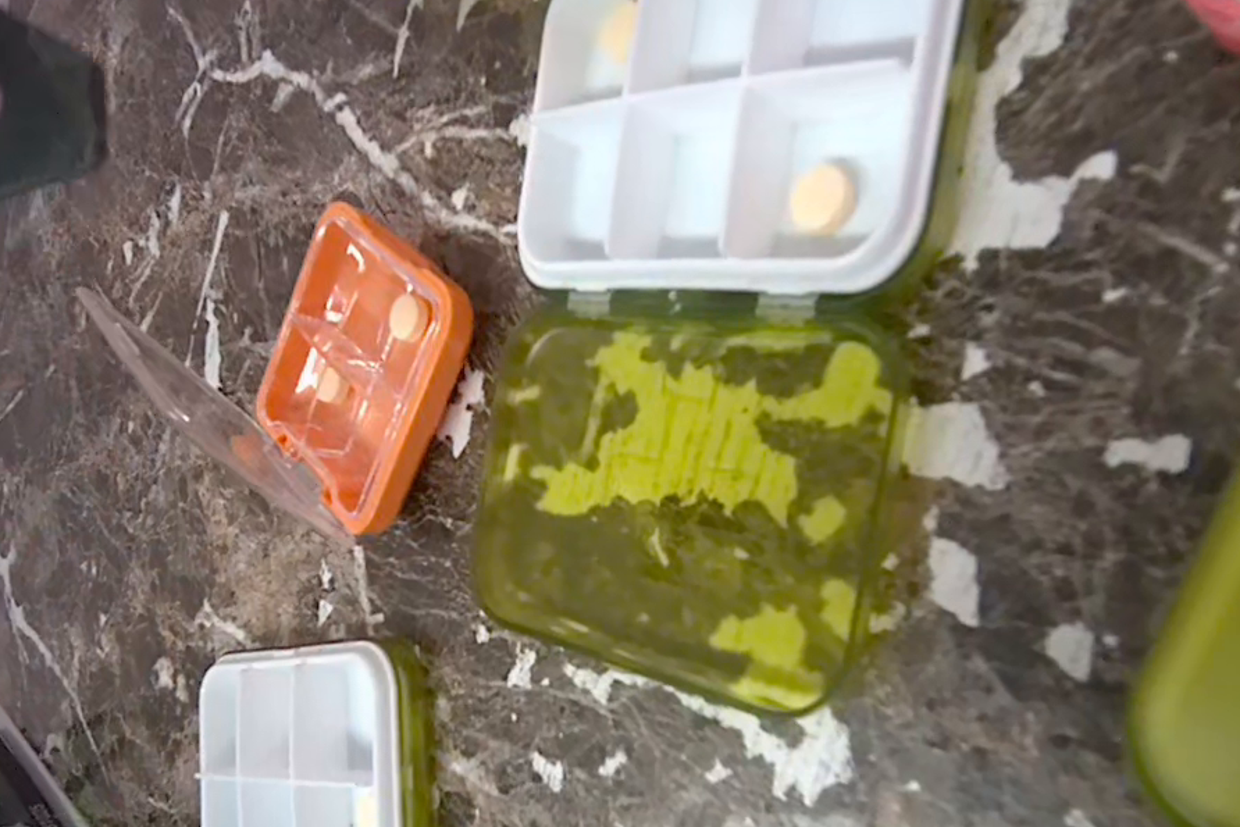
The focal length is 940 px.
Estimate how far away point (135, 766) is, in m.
0.36
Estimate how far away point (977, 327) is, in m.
0.16
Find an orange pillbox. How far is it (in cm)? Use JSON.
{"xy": [359, 371], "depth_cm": 25.7}
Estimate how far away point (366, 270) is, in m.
0.26
